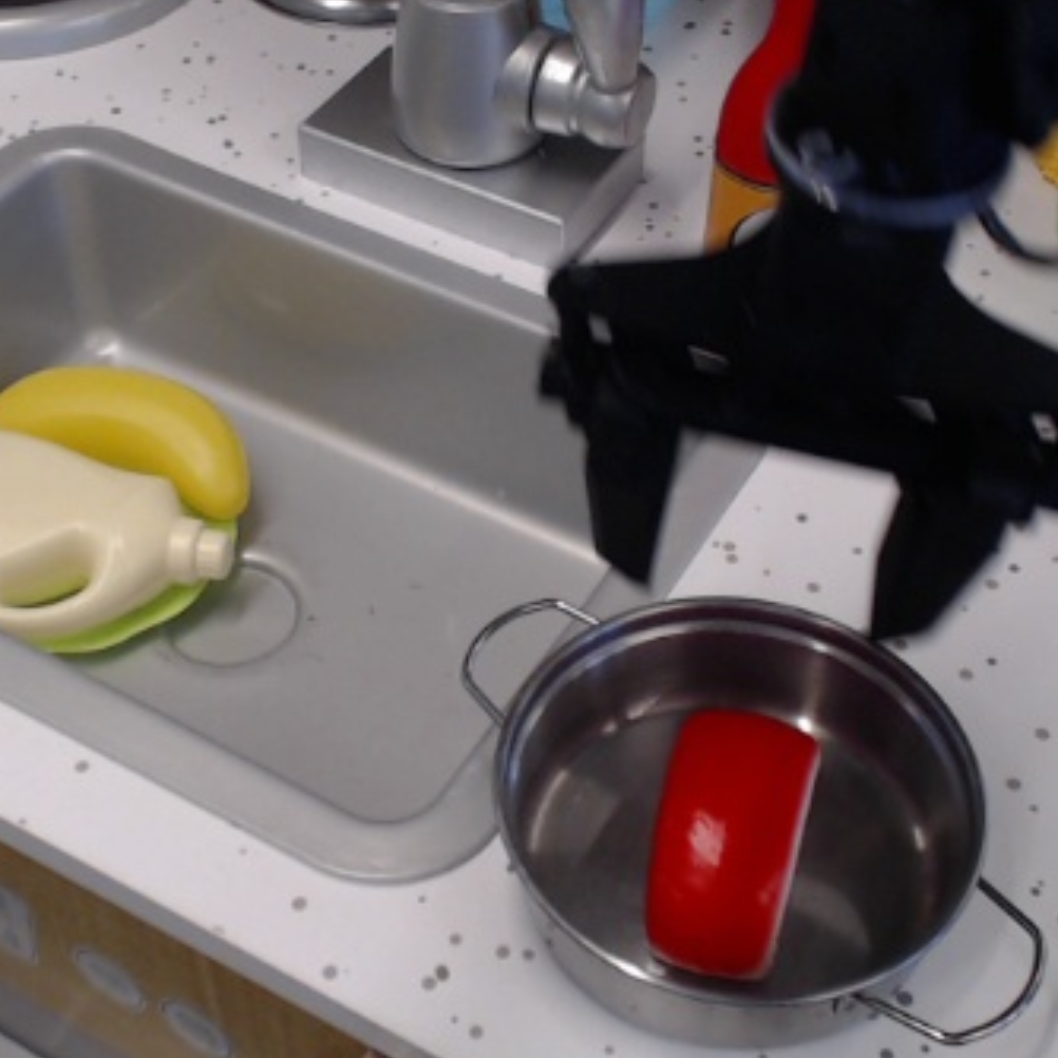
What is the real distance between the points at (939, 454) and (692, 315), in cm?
5.3
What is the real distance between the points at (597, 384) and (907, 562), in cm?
6.8
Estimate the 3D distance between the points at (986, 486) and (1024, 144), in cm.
7.3
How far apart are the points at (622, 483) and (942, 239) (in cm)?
8.1
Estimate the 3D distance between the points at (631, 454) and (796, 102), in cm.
7.7
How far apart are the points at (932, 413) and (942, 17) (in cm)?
9.8
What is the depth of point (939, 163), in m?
0.30
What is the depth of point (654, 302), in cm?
34.2
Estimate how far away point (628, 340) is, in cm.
35.1
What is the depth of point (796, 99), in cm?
30.8
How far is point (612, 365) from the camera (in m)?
0.35
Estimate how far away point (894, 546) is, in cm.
38.1
